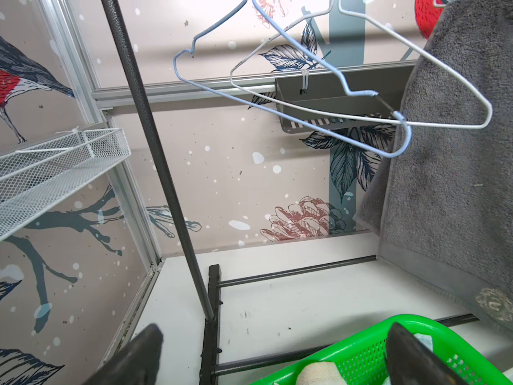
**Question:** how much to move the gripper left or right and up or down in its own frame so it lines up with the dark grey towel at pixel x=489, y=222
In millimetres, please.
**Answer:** The in-plane displacement from the gripper axis to the dark grey towel at pixel x=489, y=222 amounts to 289 millimetres to the right and 73 millimetres down.

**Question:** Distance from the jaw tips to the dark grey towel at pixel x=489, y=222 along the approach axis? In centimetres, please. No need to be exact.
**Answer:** The fingertips would come level with the dark grey towel at pixel x=489, y=222 after a forward move of 20 centimetres.

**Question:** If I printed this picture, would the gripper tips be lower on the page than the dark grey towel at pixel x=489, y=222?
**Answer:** Yes.

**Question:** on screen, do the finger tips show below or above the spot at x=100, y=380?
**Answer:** The finger tips appear above the spot at x=100, y=380 in the picture.

